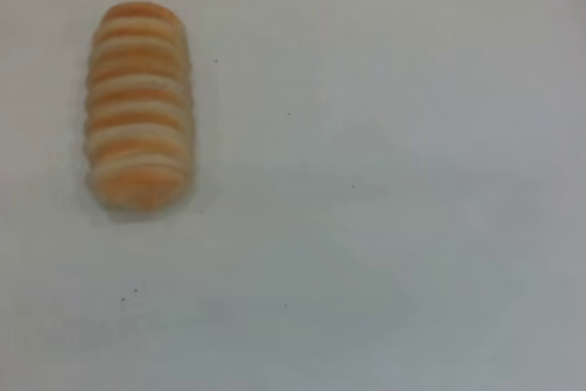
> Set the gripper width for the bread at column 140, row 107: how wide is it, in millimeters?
Side to side, the width of the bread at column 140, row 107 is about 64 mm.
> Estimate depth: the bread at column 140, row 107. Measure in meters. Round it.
In camera coordinates, the bread at column 140, row 107 has a depth of 0.46 m.
